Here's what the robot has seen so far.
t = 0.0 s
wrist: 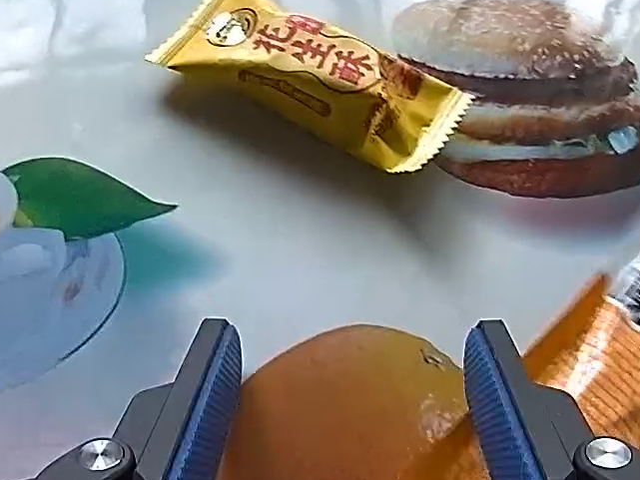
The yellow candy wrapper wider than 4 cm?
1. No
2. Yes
1. No
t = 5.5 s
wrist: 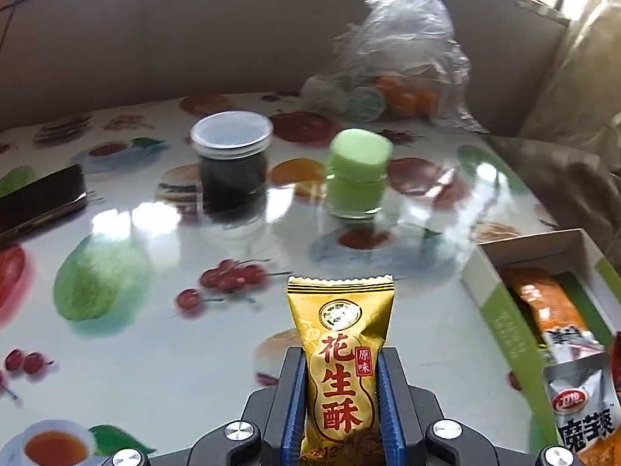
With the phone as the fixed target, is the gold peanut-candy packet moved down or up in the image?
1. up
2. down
1. up
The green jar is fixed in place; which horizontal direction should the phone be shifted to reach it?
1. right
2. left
1. right
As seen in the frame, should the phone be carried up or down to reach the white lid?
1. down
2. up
2. up
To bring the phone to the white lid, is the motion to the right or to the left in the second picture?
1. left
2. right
2. right
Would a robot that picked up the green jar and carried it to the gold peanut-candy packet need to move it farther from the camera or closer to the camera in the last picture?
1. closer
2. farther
1. closer
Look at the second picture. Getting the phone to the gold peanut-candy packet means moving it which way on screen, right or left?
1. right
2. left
1. right
